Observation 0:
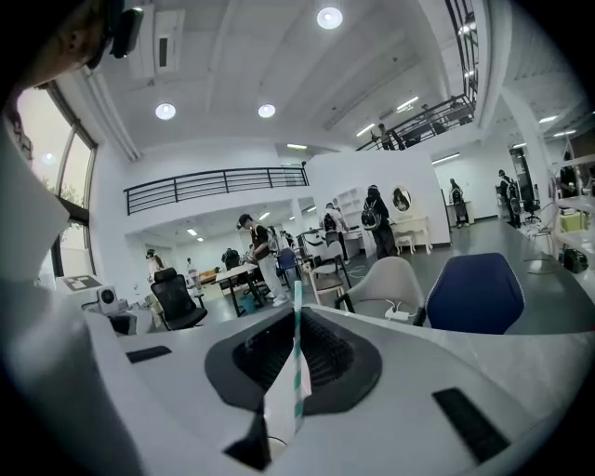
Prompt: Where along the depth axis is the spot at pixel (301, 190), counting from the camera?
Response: 504 centimeters

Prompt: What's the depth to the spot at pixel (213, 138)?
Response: 360 centimeters

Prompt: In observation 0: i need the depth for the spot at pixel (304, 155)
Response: 620 centimeters

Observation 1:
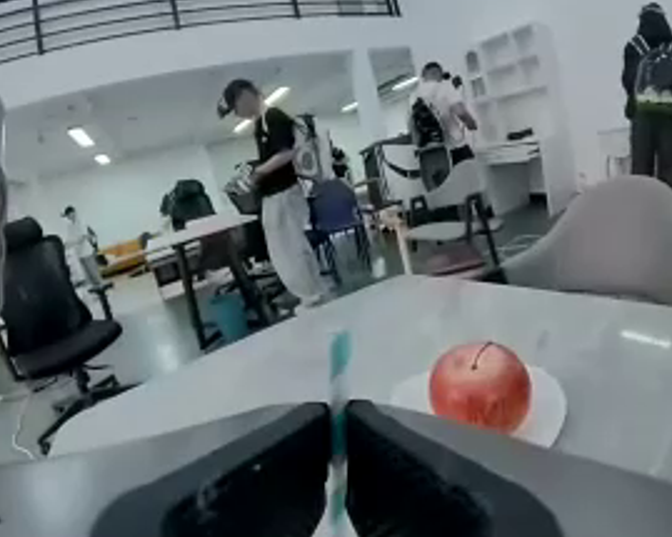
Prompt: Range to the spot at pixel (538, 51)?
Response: 294 centimeters

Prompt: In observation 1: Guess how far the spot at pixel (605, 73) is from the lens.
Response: 261 centimeters

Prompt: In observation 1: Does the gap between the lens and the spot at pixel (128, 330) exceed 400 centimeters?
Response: no

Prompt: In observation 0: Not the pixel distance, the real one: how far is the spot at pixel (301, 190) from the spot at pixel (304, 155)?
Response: 251 centimeters

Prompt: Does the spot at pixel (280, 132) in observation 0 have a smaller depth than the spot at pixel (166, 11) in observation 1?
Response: no

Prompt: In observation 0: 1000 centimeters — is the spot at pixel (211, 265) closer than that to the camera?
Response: yes

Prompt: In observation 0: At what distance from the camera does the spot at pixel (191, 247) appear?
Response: 627 centimeters

